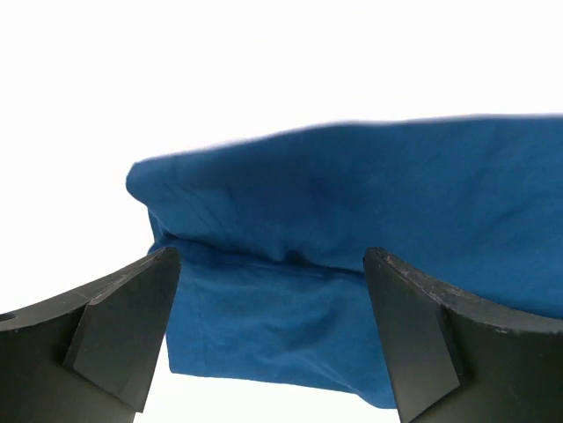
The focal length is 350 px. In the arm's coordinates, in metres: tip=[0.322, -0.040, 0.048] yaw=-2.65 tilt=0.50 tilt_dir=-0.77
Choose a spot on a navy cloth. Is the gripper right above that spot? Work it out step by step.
Navy cloth: at (273, 219)
Going straight down, the gripper lands at: (280, 229)
Gap right in the picture ~ -0.003 m
Gap up in the picture ~ 0.004 m
Picture right, in the arm's axes = (cos(yaw), sin(yaw)) = (cos(-2.65), sin(-2.65)) = (-0.882, -0.472)
Picture up, in the arm's axes = (-sin(yaw), cos(yaw)) = (0.472, -0.882)
Move = gap right * picture right + gap up * picture up = -0.003 * (-0.882, -0.472) + 0.004 * (0.472, -0.882) = (0.005, -0.002) m
Target = tip + move = (0.322, -0.040) + (0.005, -0.002) = (0.327, -0.042) m
Distance to move = sqrt(0.005**2 + (-0.002)**2) = 0.005 m
Lined up (within 0.02 m)? 0.005 < 0.02, so yes
